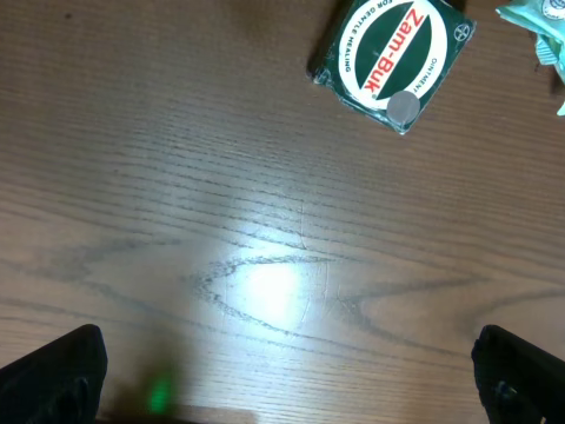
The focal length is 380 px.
Aligning the TCP with the green Zam-Buk tin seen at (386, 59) requires a shift to the right.
In the eye-in-hand camera, the up/down gap between the gripper's aim and the green Zam-Buk tin is 57 mm up.
The green Zam-Buk tin lies ahead of the gripper tips, along the gripper axis, by 135 mm.
